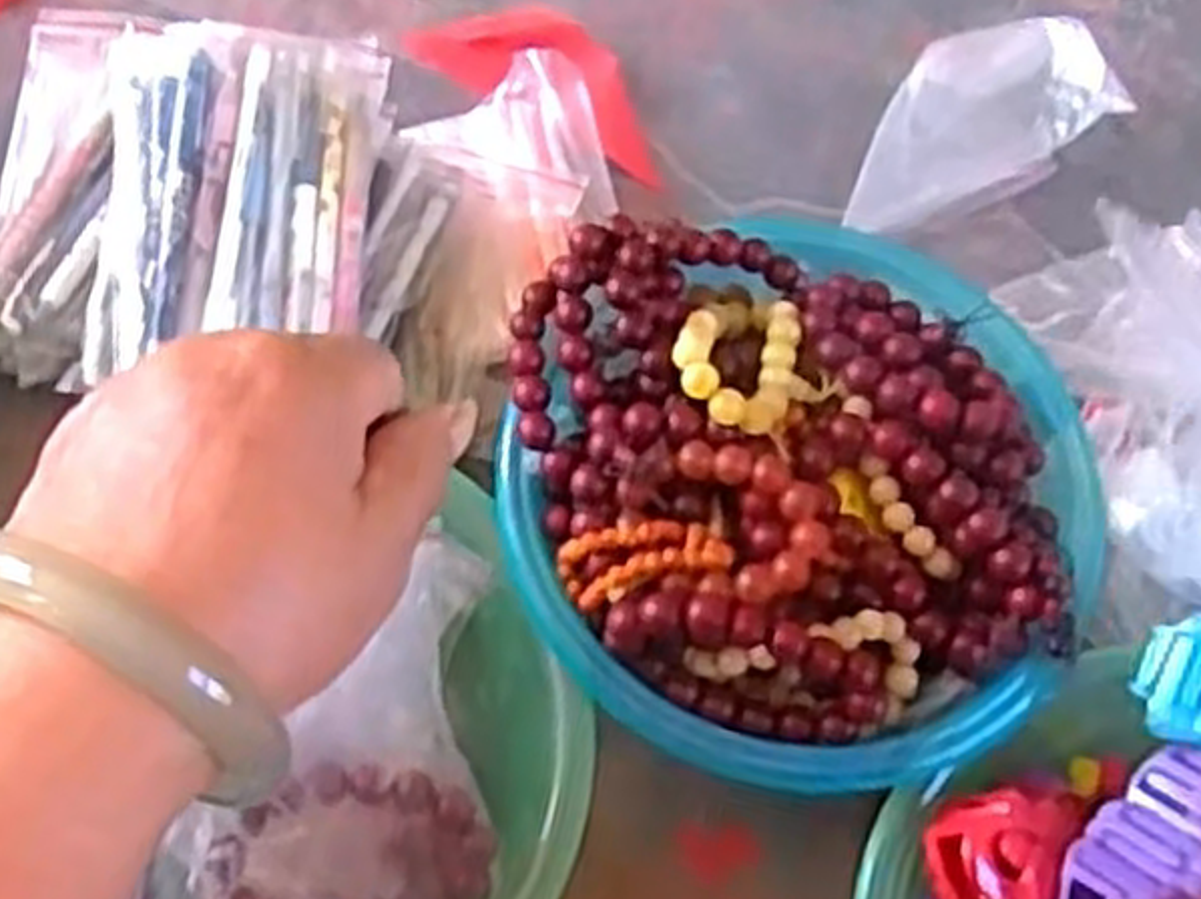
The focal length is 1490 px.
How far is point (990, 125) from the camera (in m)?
0.677
